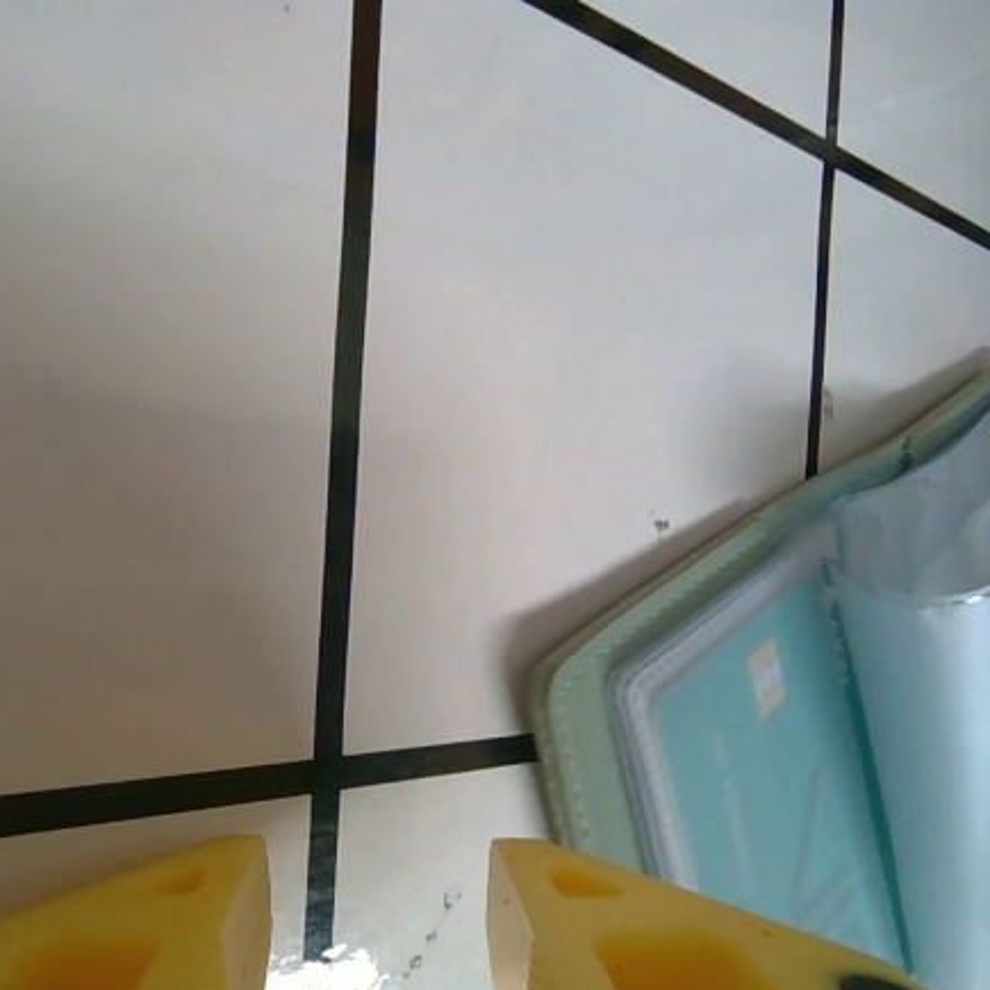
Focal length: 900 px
<question>Forward gap along the tool axis between gripper tips and the card holder located at (827, 729)? Use a full sentence.</question>
<answer>The axial distance from the jaws to the card holder located at (827, 729) is 53 mm.</answer>
<question>I need to line up with the card holder located at (827, 729). How far sideways? Use a full sentence.</question>
<answer>Measured sideways from the fingers, the position of the card holder located at (827, 729) is 76 mm to the right.</answer>
